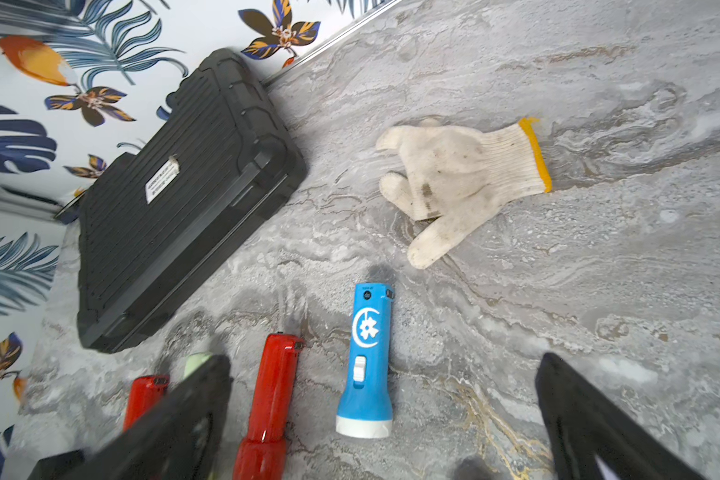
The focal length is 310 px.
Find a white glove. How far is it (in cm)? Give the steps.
Position in the image: (472, 170)
Edge pixels: (391, 202), (544, 162)
Span in the image = √((544 − 391)² + (202 − 162)²) = 158 px
Actual span ≈ 15.7 cm
Depth = focal length × actual span ÷ span in the image = 310 × 15.7 ÷ 158 = 30.8 cm
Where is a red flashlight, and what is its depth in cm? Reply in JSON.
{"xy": [265, 446], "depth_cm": 29.6}
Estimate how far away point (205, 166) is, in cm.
40.7
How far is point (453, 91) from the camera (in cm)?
37.6
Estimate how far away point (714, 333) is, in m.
0.216
